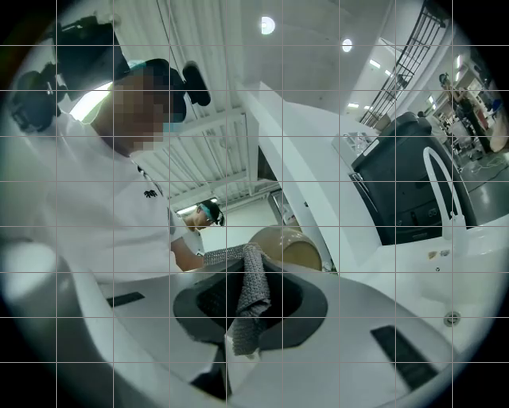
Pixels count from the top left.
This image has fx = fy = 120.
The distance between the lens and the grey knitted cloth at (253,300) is 6.6 centimetres.
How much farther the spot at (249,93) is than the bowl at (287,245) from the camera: 81.2 centimetres.
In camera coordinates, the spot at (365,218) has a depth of 51.6 centimetres.
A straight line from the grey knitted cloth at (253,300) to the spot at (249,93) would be 140.0 centimetres long.
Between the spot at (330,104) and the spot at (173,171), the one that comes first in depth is the spot at (173,171).
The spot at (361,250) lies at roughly 46.1 centimetres from the camera.
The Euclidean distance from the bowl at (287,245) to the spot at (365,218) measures 69.6 centimetres.
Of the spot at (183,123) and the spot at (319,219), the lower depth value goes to the spot at (319,219).
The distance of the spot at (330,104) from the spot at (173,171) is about 469.1 centimetres.
